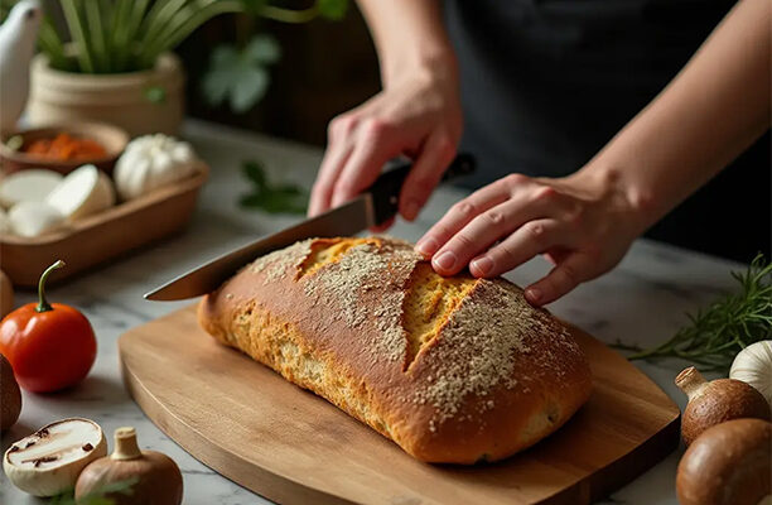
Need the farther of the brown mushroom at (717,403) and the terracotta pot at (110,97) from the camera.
terracotta pot
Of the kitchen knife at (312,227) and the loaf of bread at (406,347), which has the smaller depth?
loaf of bread
